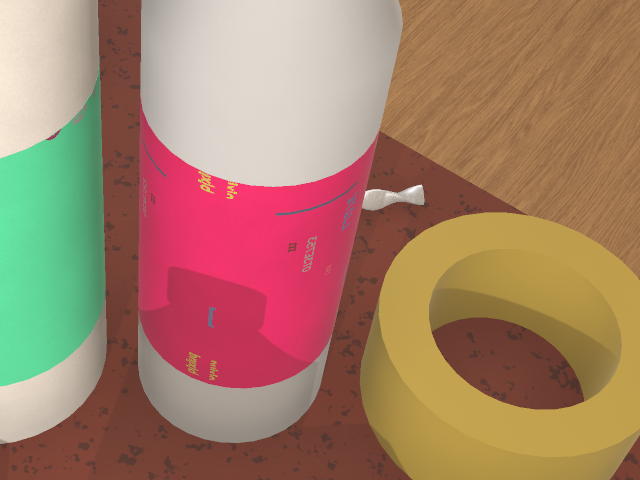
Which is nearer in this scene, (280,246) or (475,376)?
(280,246)

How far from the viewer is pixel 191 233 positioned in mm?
365

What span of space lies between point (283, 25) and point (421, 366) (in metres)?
0.17

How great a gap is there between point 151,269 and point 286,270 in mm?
53

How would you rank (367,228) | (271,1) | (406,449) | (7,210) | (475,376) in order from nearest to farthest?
1. (271,1)
2. (7,210)
3. (406,449)
4. (475,376)
5. (367,228)

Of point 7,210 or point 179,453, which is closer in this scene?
point 7,210

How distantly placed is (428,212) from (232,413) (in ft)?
0.52

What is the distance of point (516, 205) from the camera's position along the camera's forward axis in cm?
160.7

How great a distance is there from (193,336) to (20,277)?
0.214ft

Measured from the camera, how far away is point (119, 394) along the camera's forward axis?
18.24 inches

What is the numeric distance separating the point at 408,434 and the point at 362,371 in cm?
4.4

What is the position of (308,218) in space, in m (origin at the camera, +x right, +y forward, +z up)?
(-0.004, 0.358, 0.007)

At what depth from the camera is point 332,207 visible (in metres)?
0.36

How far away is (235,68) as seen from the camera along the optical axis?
1.020ft

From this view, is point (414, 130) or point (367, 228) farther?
point (414, 130)

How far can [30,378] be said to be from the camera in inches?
16.42

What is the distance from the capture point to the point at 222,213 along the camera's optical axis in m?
0.35

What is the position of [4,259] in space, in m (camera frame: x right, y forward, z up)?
(-0.098, 0.362, -0.006)

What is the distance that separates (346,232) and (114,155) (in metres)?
0.20

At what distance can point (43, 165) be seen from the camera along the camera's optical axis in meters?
0.34

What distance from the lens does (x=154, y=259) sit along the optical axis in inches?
15.45

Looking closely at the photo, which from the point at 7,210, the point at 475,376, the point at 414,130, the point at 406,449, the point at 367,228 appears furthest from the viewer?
the point at 414,130

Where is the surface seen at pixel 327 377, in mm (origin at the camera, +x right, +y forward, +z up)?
(3, 481, -57)
